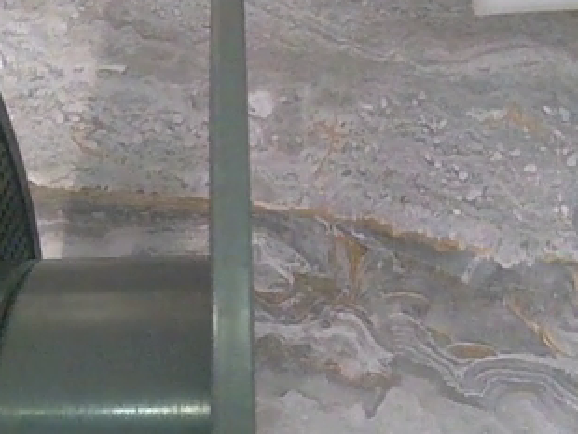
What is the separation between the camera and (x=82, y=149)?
0.258 metres

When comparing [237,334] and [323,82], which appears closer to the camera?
[237,334]

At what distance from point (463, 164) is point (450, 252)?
3.2 cm

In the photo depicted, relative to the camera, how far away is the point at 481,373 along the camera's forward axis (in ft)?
0.850

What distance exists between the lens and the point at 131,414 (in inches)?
4.58

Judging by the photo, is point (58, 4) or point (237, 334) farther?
point (58, 4)

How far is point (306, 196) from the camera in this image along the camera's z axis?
0.263 meters

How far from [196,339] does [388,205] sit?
0.152 meters

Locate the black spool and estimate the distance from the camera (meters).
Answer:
[81, 399], 0.116 meters

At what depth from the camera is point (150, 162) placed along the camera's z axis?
26.0cm

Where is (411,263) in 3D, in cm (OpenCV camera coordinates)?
(4.3, 1.7, 26.3)

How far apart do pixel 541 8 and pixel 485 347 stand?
0.115 meters

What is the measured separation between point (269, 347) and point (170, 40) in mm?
116

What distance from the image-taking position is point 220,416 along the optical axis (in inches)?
2.28

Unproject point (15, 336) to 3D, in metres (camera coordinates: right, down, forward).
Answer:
(-0.048, 0.021, 0.123)

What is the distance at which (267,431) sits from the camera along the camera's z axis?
0.248 meters

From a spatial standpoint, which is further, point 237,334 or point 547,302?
point 547,302

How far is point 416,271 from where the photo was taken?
263 millimetres
